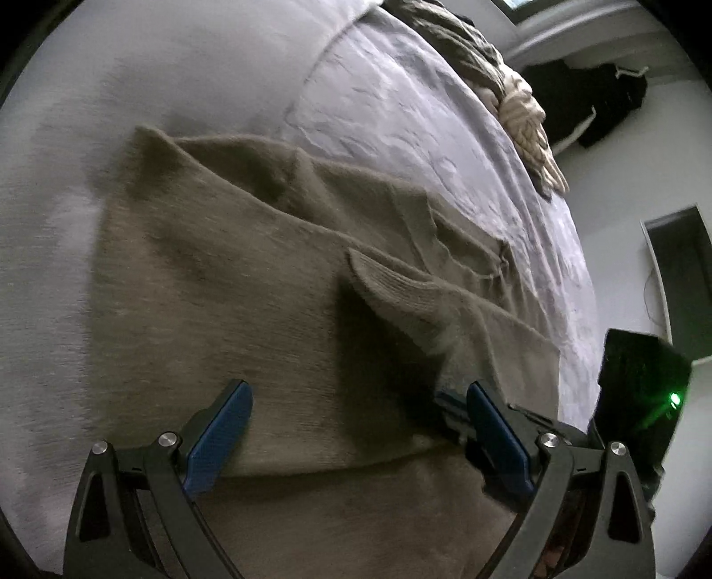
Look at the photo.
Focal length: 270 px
From the look of it, pixel 286,79 is 15.3 cm from the camera.
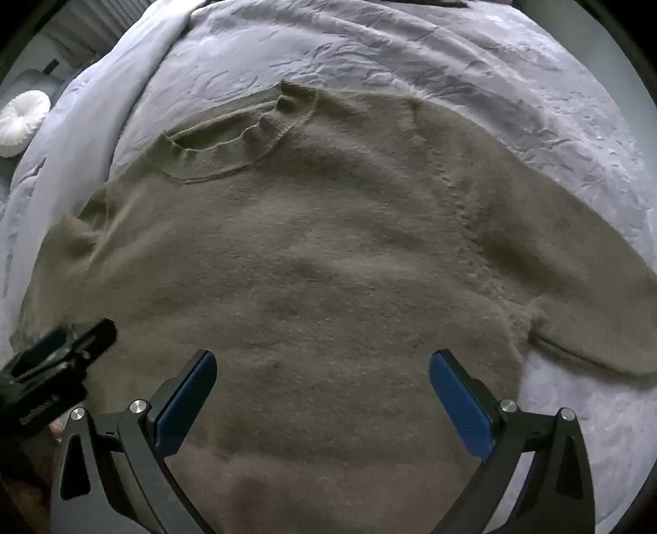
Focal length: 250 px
From the look of it, pixel 210,339 is 16.1 cm from the camera.
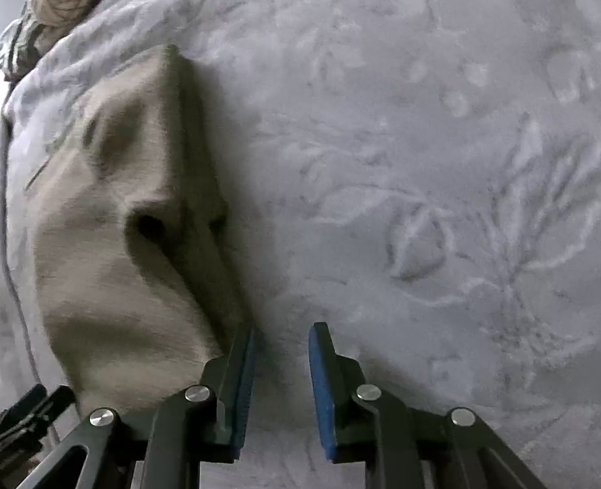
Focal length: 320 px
From the look of it, pixel 351,148 is 14.3 cm from the camera.
